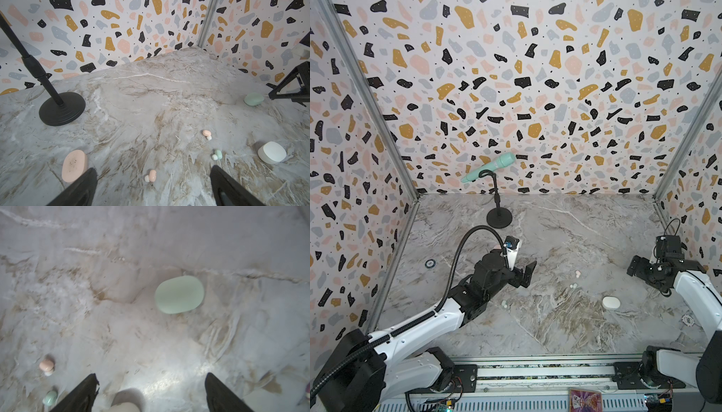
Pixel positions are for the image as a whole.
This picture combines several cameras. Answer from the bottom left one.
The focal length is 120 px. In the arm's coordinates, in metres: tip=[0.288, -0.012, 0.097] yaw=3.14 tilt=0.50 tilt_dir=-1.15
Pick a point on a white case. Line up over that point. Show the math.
White case: at (125, 411)
Where the gripper would land: (162, 347)
Gap right in the image ≈ -0.051 m
Gap up in the image ≈ -0.082 m
Image right, in the arm's axes = (cos(yaw), sin(yaw)) = (cos(3.14), sin(3.14)) = (-1.000, 0.002)
Image up, in the arm's axes = (-sin(yaw), cos(yaw)) = (-0.002, -1.000)
Move = gap right × image right + gap up × image up = -0.051 × (-1.000, 0.002) + (-0.082) × (-0.002, -1.000) = (0.051, 0.082) m
Target = tip + move = (0.288, -0.012) + (0.051, 0.082) = (0.339, 0.070) m
Length of the move = √(0.051² + 0.082²) = 0.097 m
Already lined up (within 0.02 m)? 0.097 ≥ 0.02, so no
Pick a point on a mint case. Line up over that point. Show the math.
Mint case: at (179, 294)
Where the gripper would land: (162, 347)
Gap right in the image ≈ 0.025 m
Gap up in the image ≈ 0.068 m
Image right, in the arm's axes = (cos(yaw), sin(yaw)) = (cos(3.14), sin(3.14)) = (-1.000, 0.002)
Image up, in the arm's axes = (-sin(yaw), cos(yaw)) = (-0.002, -1.000)
Move = gap right × image right + gap up × image up = 0.025 × (-1.000, 0.002) + 0.068 × (-0.002, -1.000) = (-0.025, -0.068) m
Target = tip + move = (0.288, -0.012) + (-0.025, -0.068) = (0.263, -0.080) m
Length of the move = √((-0.025)² + (-0.068)²) = 0.072 m
Already lined up (within 0.02 m)? 0.072 ≥ 0.02, so no
